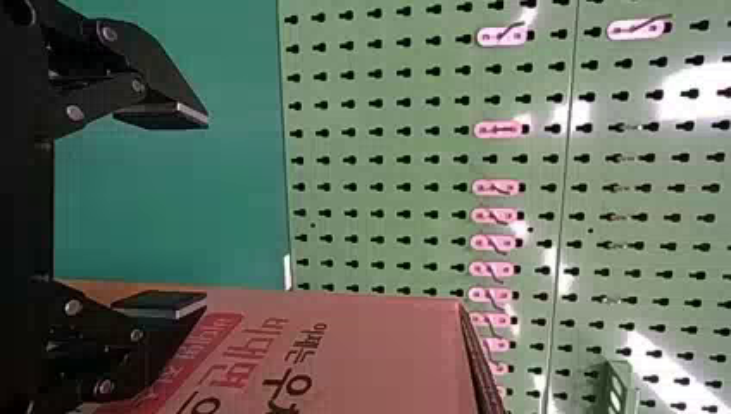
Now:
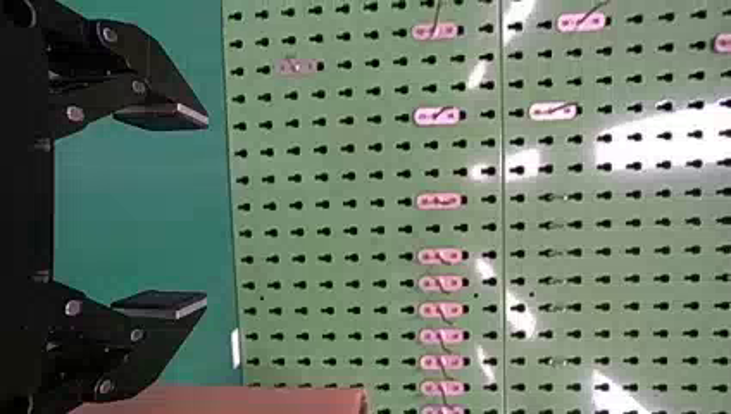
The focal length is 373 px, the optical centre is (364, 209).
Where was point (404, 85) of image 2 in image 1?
[468, 2]
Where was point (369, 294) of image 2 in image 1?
[420, 224]
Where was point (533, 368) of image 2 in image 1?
[585, 305]
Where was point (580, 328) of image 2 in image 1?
[640, 267]
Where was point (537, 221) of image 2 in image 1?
[604, 153]
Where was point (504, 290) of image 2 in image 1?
[561, 225]
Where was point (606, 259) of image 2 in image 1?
[678, 196]
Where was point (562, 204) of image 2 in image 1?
[635, 135]
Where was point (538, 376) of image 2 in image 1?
[590, 314]
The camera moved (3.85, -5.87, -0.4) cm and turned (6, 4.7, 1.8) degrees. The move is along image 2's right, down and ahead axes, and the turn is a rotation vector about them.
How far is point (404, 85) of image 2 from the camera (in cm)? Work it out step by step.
Match in image 1: (468, 2)
Lens distortion: small
Without the rotation = (468, 2) rotated by (-6, -4.7, -1.8) degrees = (426, 51)
Disparity in y = 51 − 85 = -34 px
Pixels from centre = 51 − 209 = -158 px
Depth = (focal length × move down − pixels from centre × move ahead) ÷ disparity = (373 × (-5.87) − (-158) × (-0.4)) ÷ (-34) = (-2189.51 − 63.2) ÷ (-34) = -2252.71 ÷ (-34) = 66.3 cm
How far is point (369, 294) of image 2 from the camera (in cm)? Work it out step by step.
Match in image 1: (420, 224)
Lens distortion: small
Without the rotation = (420, 224) rotated by (-6, -4.7, -1.8) degrees = (390, 262)
Disparity in y = 262 − 294 = -32 px
Pixels from centre = 262 − 209 = 53 px
Depth = (focal length × move down − pixels from centre × move ahead) ÷ disparity = (373 × (-5.87) − 53 × (-0.4)) ÷ (-32) = (-2189.51 − (-21.2)) ÷ (-32) = -2168.31 ÷ (-32) = 67.8 cm
